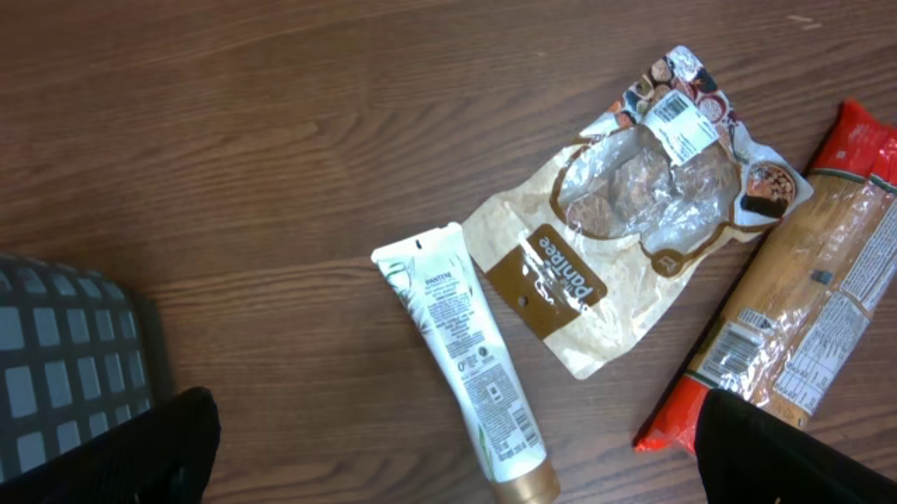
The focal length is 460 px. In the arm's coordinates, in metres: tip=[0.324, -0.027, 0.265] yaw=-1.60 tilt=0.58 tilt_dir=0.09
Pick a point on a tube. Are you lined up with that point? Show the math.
Tube: at (425, 265)
Spot straight below the gripper: (473, 340)
Offset right in the image ~ -0.037 m
Offset up in the image ~ 0.055 m
Image right, in the arm's axes = (cos(yaw), sin(yaw)) = (cos(-1.60), sin(-1.60)) = (-0.029, -1.000)
Image up, in the arm's axes = (-sin(yaw), cos(yaw)) = (1.000, -0.029)
Move = offset right * image right + offset up * image up = -0.037 * (-0.029, -1.000) + 0.055 * (1.000, -0.029) = (0.056, 0.035) m
New position = tip + move = (0.324, -0.027) + (0.056, 0.035) = (0.380, 0.008) m
Distance to move = sqrt(0.056**2 + 0.035**2) = 0.066 m
Lined up (within 0.02 m)? 0.066 >= 0.02, so no
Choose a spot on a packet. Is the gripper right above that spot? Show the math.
Packet: at (590, 242)
Spot straight below the gripper: (473, 340)
Offset right in the image ~ 0.086 m
Offset up in the image ~ 0.072 m
Image right, in the arm's axes = (cos(yaw), sin(yaw)) = (cos(-1.60), sin(-1.60)) = (-0.029, -1.000)
Image up, in the arm's axes = (-sin(yaw), cos(yaw)) = (1.000, -0.029)
Move = offset right * image right + offset up * image up = 0.086 * (-0.029, -1.000) + 0.072 * (1.000, -0.029) = (0.070, -0.088) m
New position = tip + move = (0.324, -0.027) + (0.070, -0.088) = (0.394, -0.115) m
Distance to move = sqrt(0.070**2 + (-0.088)**2) = 0.112 m
Lined up (within 0.02 m)? 0.112 >= 0.02, so no
